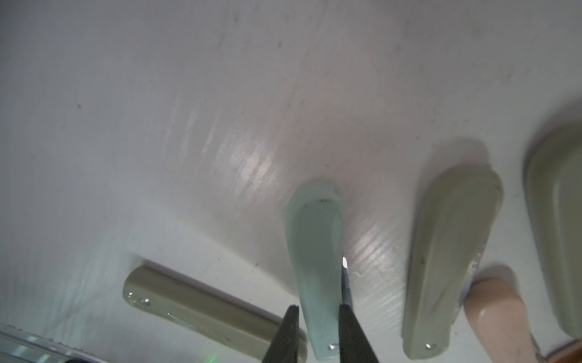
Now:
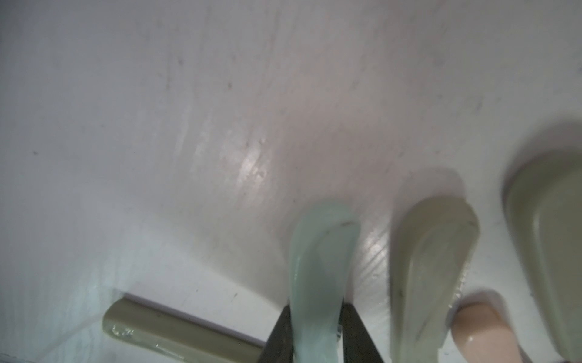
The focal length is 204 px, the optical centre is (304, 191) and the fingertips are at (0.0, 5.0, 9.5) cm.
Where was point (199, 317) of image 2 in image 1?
[217, 288]
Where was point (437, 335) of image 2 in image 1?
[451, 309]
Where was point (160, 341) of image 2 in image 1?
[177, 310]
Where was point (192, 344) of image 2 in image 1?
[209, 314]
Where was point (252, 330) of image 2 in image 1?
[268, 304]
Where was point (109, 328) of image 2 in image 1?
[126, 296]
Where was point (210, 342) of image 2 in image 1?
[226, 314]
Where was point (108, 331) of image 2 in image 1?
[125, 298]
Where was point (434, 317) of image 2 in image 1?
[451, 288]
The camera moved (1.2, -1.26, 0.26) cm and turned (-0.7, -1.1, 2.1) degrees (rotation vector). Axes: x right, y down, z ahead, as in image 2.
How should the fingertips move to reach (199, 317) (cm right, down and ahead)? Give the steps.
Same point in image 1: (217, 288)
Lens distortion: small
With the camera's turn undone = (217, 288) rotated by (0.7, 1.1, -2.1) degrees = (226, 287)
Disparity in y = 287 - 317 = -30 px
Pixels from centre = 287 - 191 = 96 px
Depth = (focal length * move down - pixels from centre * move ahead) / disparity = (204 * (-1.26) - 96 * 0.26) / (-30) = (-257.04 - 24.96) / (-30) = -282 / (-30) = 9.4 cm
Right of the camera: about -4.9 cm
Down from the camera: about 5.4 cm
Offset = (right, down, depth) - fingertips = (-4.9, 5.4, 9.4) - (0.0, 5.0, 9.5) = (-4.9, 0.4, -0.1) cm
Would closing now pinch that exact spot? maybe
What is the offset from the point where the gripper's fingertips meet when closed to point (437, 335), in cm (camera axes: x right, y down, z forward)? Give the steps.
Same point in image 1: (451, 309)
Lens distortion: small
With the camera's turn undone = (451, 309) rotated by (0.7, 1.1, -2.1) degrees = (460, 302)
Disparity in y = 302 - 335 = -33 px
Pixels from centre = 302 - 191 = 111 px
Depth = (focal length * move down - pixels from centre * move ahead) / disparity = (204 * (-1.26) - 111 * 0.26) / (-33) = (-257.04 - 28.86) / (-33) = -285.9 / (-33) = 8.7 cm
Right of the camera: about 5.6 cm
Down from the camera: about 5.7 cm
Offset = (right, down, depth) - fingertips = (5.6, 5.7, 8.7) - (0.0, 5.0, 9.5) = (5.6, 0.7, -0.8) cm
Would closing now pinch that exact spot? no
